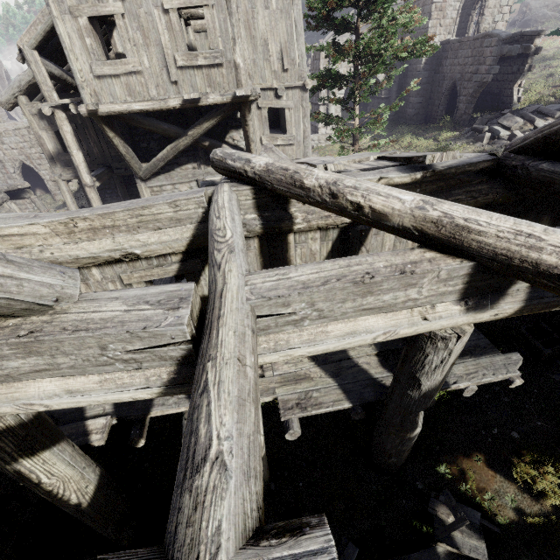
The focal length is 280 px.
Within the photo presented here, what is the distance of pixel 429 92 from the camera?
22.2 m

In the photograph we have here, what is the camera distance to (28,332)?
1.98 m

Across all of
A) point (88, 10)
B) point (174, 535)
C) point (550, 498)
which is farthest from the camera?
point (88, 10)

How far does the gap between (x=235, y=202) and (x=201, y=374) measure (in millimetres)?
2609

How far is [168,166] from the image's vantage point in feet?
37.8

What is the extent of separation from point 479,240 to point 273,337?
1846mm

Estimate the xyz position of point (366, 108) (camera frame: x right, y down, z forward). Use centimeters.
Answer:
(950, -1885, 3086)

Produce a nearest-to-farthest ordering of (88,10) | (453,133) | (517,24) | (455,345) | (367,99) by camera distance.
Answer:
1. (455,345)
2. (88,10)
3. (367,99)
4. (453,133)
5. (517,24)

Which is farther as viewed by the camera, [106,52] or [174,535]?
[106,52]

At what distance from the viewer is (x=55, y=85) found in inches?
512

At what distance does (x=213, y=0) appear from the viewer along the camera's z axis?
737 centimetres

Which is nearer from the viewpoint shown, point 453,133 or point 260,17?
point 260,17

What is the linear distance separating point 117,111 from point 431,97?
23592 mm

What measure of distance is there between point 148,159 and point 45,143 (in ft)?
19.0

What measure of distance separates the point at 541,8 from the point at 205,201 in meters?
99.8

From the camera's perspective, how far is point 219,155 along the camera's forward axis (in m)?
4.46

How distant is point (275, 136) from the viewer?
37.4 ft

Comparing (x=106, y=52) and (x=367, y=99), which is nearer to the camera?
(x=106, y=52)

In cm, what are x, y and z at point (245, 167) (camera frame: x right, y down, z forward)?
(-50, -163, 405)

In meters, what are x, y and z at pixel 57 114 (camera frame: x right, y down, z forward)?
(-8.09, -6.02, 10.17)

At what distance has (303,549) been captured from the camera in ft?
3.20

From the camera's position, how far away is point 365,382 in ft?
15.8

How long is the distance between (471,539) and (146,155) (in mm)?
13841
